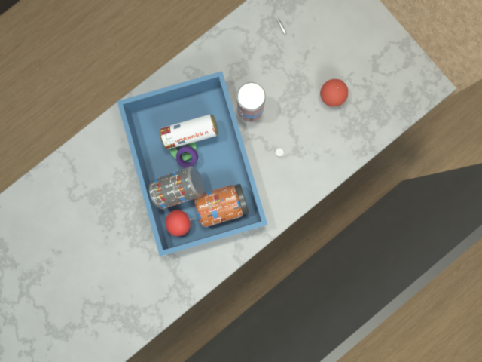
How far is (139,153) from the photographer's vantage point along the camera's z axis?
103.9 centimetres

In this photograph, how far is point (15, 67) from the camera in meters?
1.920

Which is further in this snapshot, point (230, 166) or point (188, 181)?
point (230, 166)

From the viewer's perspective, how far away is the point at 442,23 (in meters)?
0.969

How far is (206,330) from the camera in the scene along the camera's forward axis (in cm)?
182.3

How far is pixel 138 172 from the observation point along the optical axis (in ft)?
3.265

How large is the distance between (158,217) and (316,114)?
18.66 inches

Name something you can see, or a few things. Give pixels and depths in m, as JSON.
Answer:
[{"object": "can", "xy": [189, 131], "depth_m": 0.998}]

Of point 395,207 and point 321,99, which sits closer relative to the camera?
point 321,99

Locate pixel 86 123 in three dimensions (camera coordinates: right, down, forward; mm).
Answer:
(-688, -257, 1898)

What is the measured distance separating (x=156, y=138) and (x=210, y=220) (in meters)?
0.260

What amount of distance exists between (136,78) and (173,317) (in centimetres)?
122.1

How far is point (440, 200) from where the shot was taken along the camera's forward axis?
1.222 metres

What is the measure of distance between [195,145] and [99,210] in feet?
0.950

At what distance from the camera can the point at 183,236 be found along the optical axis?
105.4 cm

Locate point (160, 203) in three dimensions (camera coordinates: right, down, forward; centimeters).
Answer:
(-18.7, 5.1, 98.0)

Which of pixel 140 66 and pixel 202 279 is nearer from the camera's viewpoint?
pixel 202 279

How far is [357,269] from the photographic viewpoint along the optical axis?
3.960ft
